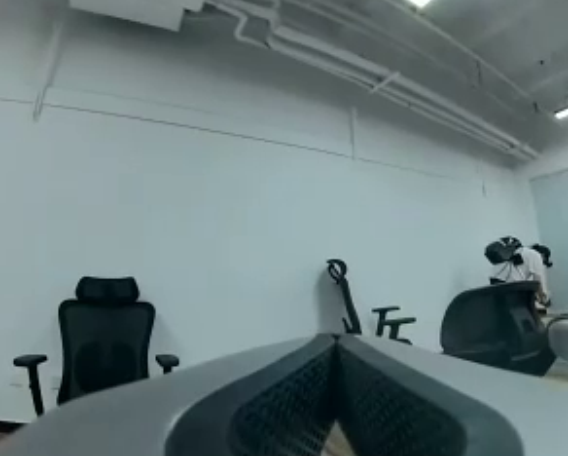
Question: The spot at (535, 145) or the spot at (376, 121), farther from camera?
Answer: The spot at (535, 145)

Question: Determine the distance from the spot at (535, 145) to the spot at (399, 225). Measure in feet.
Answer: About 37.3ft

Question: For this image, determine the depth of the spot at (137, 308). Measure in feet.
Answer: About 17.5ft

